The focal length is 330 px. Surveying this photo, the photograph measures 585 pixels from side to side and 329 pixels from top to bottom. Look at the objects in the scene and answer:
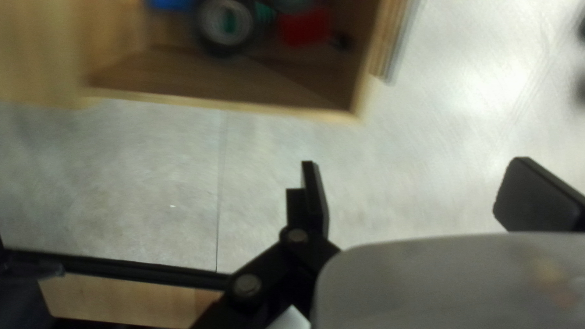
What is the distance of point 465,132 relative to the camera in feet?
1.176

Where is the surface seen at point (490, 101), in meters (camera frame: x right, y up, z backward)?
(0.207, 0.068, -0.340)

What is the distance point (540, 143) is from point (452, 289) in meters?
0.380

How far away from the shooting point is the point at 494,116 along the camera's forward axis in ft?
1.140

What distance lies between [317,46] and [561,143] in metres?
0.289

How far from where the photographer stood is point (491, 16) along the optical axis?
300mm

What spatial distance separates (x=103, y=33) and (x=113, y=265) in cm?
37.4

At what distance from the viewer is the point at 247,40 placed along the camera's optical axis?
0.280m

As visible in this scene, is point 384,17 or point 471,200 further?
point 471,200

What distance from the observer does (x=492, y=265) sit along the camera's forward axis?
75 mm

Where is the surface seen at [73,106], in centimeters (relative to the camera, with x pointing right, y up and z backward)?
(-12.4, 3.5, -18.8)

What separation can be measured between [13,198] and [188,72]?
0.353 meters

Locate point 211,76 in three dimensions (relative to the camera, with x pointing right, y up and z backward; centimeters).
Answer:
(-5.8, 6.6, -23.9)

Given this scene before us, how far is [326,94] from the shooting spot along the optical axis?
9.11 inches

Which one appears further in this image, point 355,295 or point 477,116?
point 477,116

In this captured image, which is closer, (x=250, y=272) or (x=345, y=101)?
(x=250, y=272)

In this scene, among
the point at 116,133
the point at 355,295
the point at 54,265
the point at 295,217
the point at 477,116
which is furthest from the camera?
the point at 54,265

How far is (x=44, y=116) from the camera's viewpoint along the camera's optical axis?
1.198 feet

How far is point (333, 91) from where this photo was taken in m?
0.241

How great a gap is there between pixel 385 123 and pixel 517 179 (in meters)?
0.224

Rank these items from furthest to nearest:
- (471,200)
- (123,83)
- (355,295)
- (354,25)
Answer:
(471,200), (354,25), (123,83), (355,295)

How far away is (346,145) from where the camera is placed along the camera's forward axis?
0.372 metres

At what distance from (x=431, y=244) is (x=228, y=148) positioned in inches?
12.54
